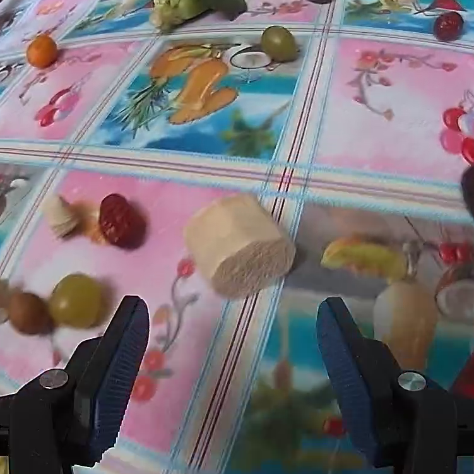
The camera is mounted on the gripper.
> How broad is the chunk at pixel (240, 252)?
I'd put it at 3.4 cm.
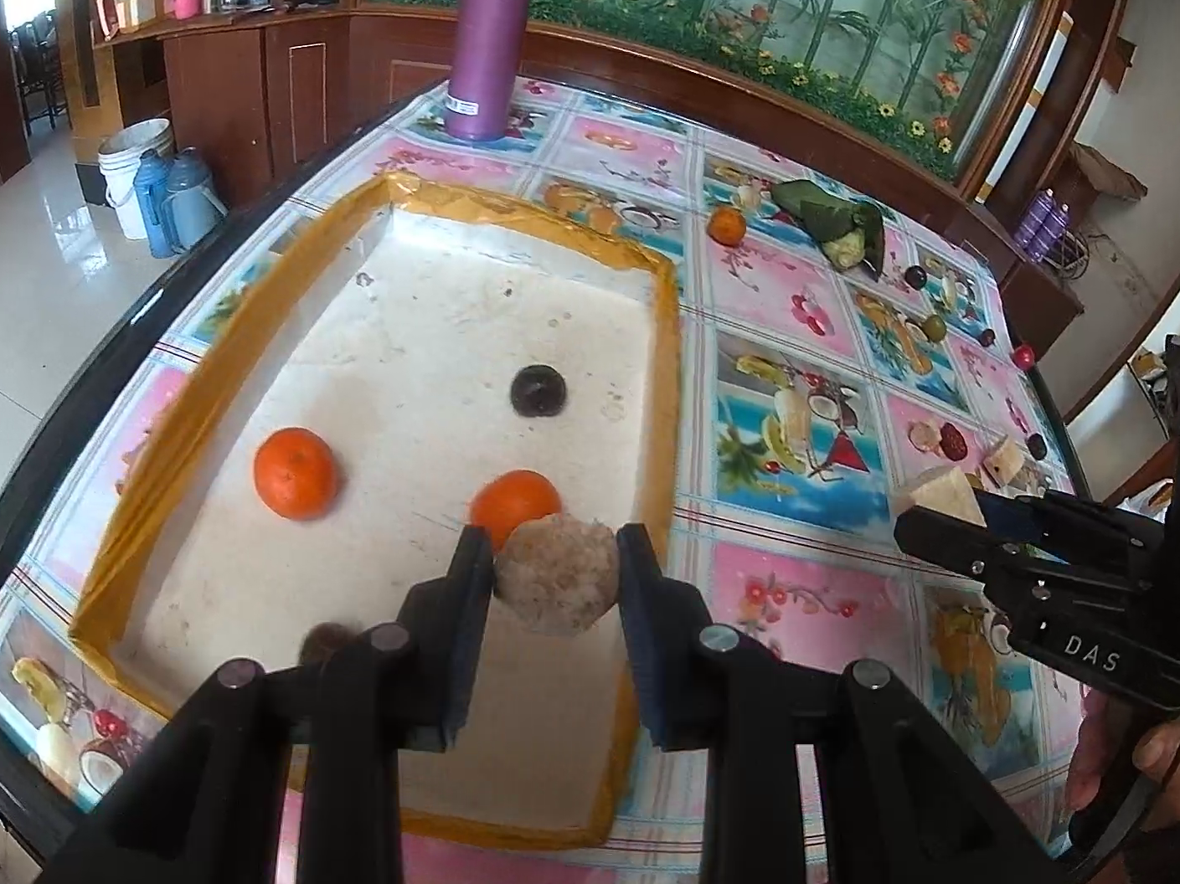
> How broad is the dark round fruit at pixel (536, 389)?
I'd put it at 2.7 cm.
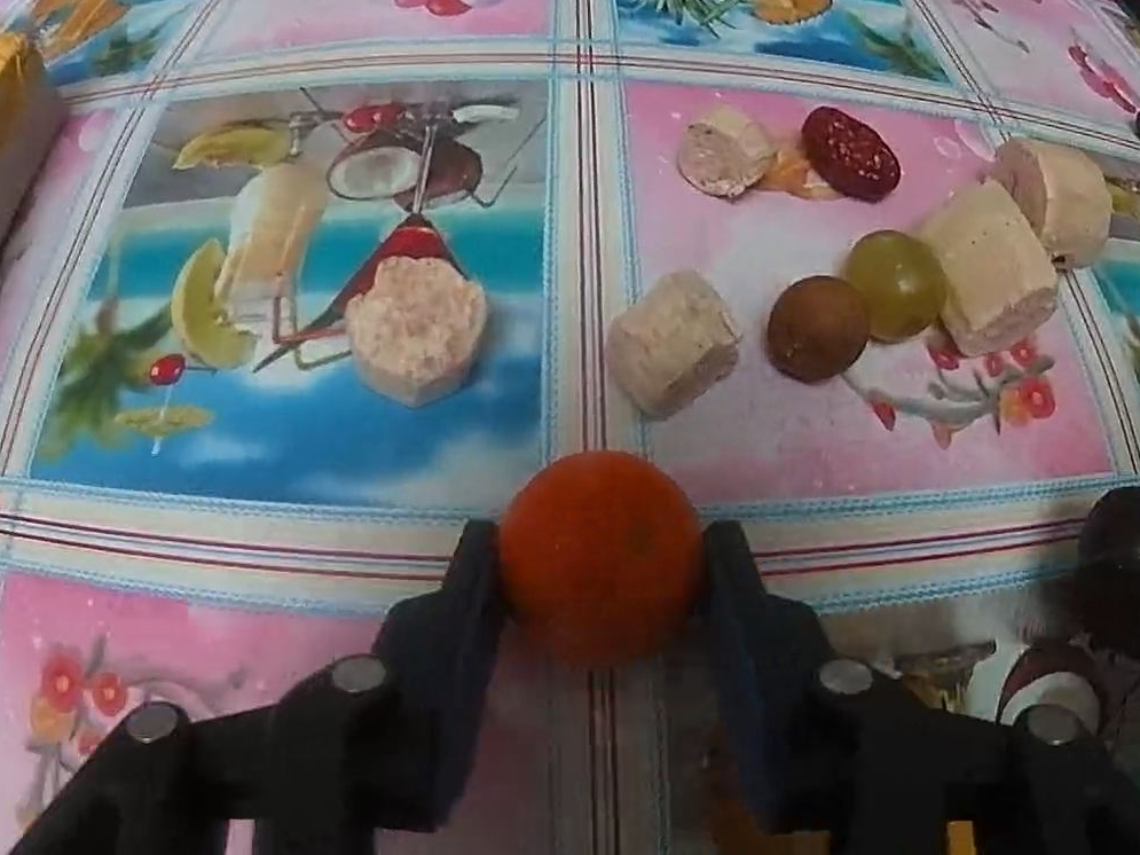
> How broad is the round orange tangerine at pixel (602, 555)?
I'd put it at 3.2 cm.
